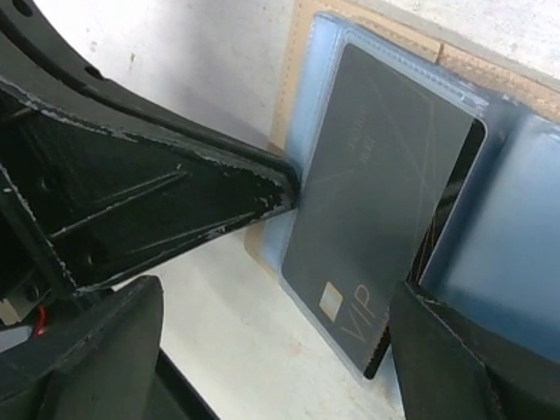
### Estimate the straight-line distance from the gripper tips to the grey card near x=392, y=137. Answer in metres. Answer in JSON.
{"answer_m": 0.052}

